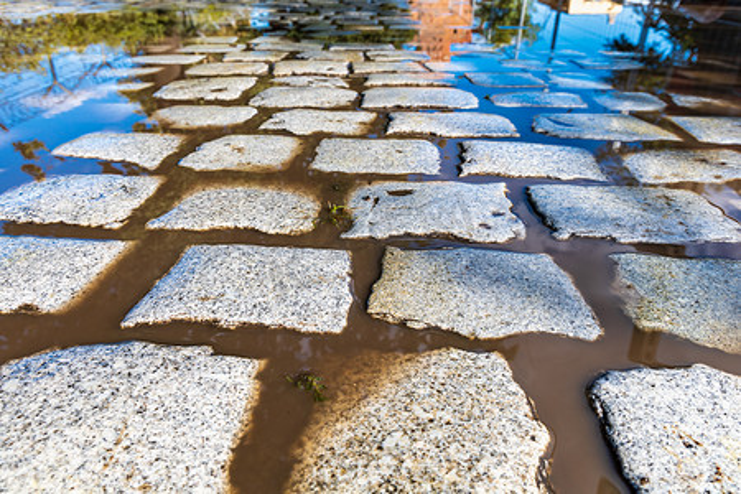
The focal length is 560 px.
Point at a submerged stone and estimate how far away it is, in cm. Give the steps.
Position in the image: (480, 293)
Opposite edges: (376, 282), (588, 307)
Apparent size = sqrt((588 - 376)^2 + (307 - 282)^2) = 213 px
Real size ≈ 17.0 cm
Depth = focal length * real size / apparent size = 560 * 17.0 / 213 = 44.7 cm
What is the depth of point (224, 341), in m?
0.404
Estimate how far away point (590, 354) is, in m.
0.397
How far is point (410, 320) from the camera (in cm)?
42.2
